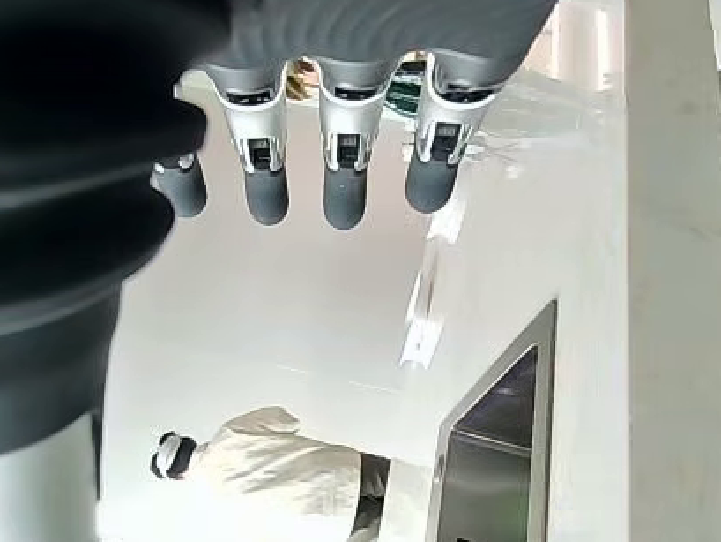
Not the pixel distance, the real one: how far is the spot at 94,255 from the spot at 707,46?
16.0 inches
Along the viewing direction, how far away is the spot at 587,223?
15.0 inches
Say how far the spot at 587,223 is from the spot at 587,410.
5.0 inches
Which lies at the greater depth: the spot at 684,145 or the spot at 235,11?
The spot at 684,145
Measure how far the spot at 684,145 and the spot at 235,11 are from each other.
12.8 inches
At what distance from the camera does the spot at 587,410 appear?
12.5 inches
